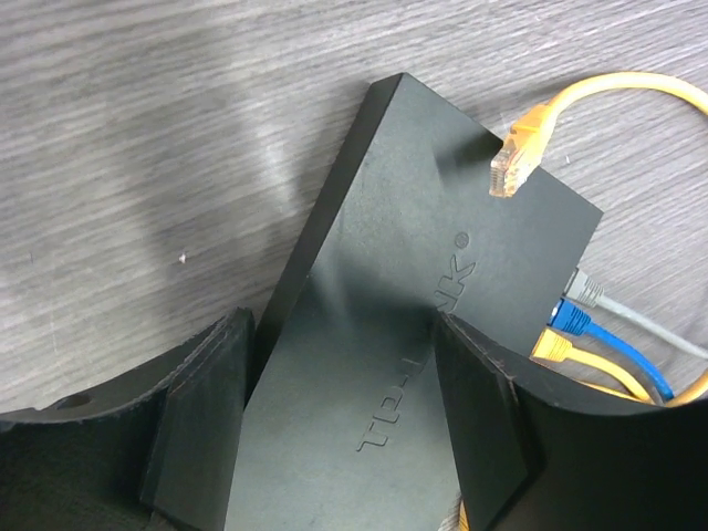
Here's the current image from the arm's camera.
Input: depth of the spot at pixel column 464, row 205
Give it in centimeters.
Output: I'd say 14 cm.
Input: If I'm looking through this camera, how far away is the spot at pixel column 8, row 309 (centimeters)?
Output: Approximately 13 cm.
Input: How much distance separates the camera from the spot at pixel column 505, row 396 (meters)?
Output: Depth: 0.08 m.
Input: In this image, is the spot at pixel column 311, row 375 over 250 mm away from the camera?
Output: No
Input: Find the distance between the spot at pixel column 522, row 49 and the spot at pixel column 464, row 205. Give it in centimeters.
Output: Looks like 7 cm.
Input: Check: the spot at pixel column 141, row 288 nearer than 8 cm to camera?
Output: No
